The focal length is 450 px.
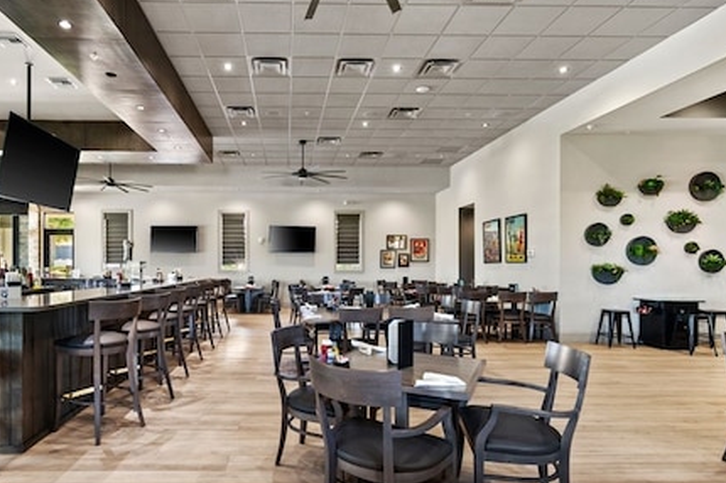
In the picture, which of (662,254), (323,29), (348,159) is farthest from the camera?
(348,159)

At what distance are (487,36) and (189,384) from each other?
206 inches

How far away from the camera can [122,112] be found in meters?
6.14

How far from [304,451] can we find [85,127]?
25.6 ft

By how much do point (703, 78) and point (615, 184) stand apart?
98.4 inches

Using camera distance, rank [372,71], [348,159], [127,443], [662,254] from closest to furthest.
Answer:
1. [127,443]
2. [372,71]
3. [662,254]
4. [348,159]

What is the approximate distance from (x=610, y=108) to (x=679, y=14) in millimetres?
1574

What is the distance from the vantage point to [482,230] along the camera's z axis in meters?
11.0

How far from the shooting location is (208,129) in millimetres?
8513

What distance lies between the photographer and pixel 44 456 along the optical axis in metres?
2.79

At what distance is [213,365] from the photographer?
5719 millimetres

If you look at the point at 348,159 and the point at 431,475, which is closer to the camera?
the point at 431,475

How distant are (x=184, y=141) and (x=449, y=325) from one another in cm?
615

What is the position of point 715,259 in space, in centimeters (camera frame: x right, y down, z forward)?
(562, 33, 841)

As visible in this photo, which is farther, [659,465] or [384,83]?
[384,83]

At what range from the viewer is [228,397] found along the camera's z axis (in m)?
4.35

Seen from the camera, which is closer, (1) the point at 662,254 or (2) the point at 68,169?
(2) the point at 68,169

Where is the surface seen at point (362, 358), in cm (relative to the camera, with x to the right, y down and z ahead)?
(-2, 74, 286)

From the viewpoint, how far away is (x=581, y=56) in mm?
6446

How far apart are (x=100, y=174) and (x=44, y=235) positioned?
275 centimetres

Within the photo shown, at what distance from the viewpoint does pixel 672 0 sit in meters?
5.29

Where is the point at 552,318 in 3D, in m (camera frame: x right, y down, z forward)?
(3.10, 1.31, 8.16)

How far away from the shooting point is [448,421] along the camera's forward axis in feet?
7.59
